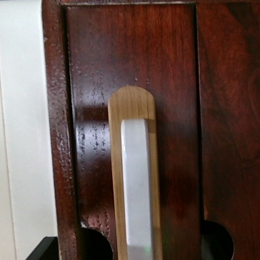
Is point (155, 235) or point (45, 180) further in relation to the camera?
point (45, 180)

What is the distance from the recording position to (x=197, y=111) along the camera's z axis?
176 mm

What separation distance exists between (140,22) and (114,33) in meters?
0.017

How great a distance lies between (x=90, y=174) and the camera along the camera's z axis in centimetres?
18.1

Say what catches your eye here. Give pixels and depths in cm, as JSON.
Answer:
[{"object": "pale wood strip", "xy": [131, 108], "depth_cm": 17.3}, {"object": "white bar handle", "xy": [135, 208], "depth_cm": 14.9}]

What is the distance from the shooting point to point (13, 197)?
184mm

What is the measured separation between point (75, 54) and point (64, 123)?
43 mm

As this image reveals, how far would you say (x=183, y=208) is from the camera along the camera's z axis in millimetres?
179

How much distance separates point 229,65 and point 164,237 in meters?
0.120

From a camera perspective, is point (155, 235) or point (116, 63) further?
point (116, 63)

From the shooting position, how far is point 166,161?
178mm

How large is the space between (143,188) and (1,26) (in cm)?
13.1

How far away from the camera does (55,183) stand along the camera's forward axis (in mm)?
181

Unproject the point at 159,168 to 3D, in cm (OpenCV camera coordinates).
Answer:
(1.9, 2.5, 17.9)

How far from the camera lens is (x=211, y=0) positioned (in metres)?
0.171

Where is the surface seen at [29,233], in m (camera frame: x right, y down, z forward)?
(-0.066, 0.068, 0.185)

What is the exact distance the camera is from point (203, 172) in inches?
7.00
